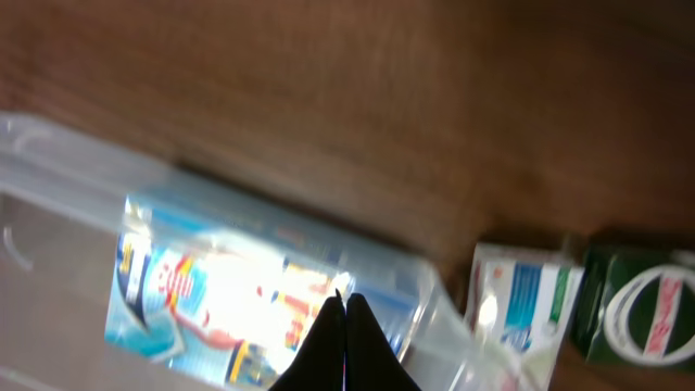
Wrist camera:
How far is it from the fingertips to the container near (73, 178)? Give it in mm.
234 mm
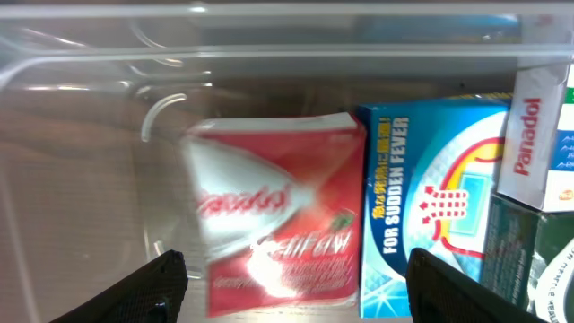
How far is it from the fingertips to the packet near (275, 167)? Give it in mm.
37 mm
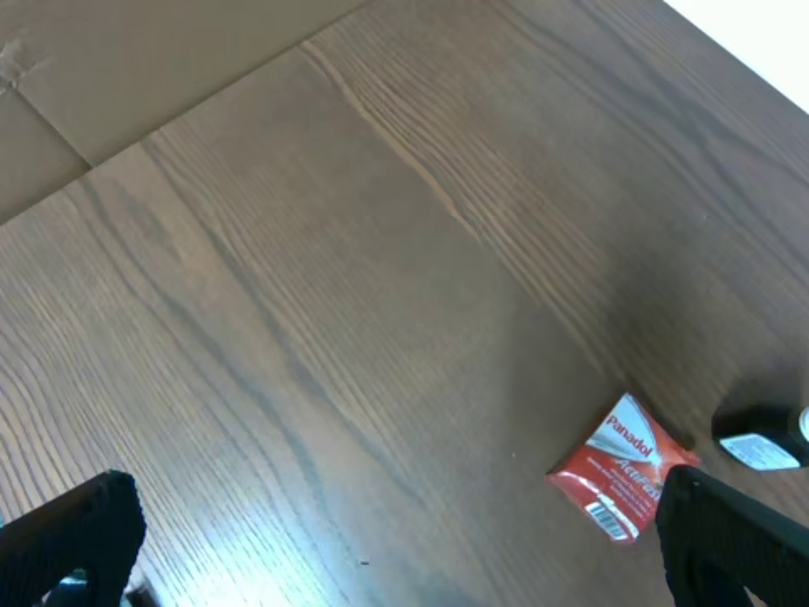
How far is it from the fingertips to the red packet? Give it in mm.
353 mm
